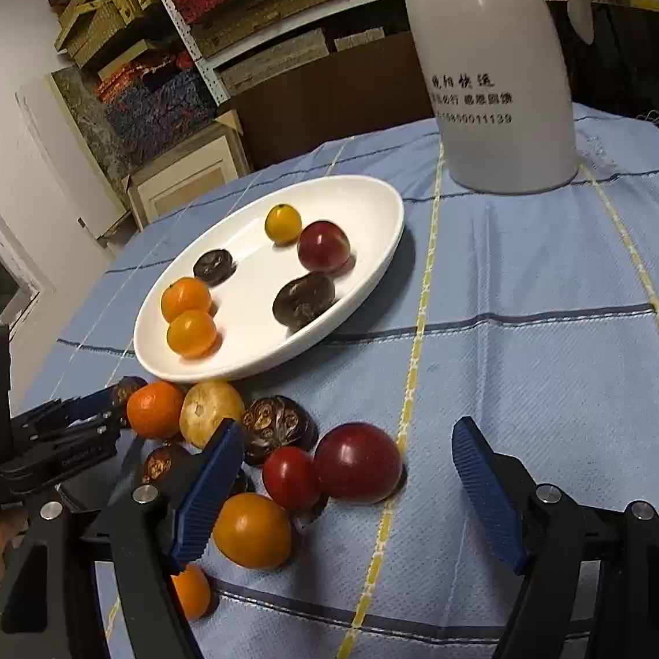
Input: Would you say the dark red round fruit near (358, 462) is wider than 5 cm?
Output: no
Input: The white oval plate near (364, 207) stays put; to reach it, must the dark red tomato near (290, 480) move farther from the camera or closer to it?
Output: farther
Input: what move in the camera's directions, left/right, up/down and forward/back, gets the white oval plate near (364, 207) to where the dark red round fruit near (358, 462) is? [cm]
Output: left: 1.0 cm, then down: 16.5 cm, then back: 17.0 cm
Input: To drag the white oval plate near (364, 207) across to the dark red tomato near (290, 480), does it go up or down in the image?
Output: down
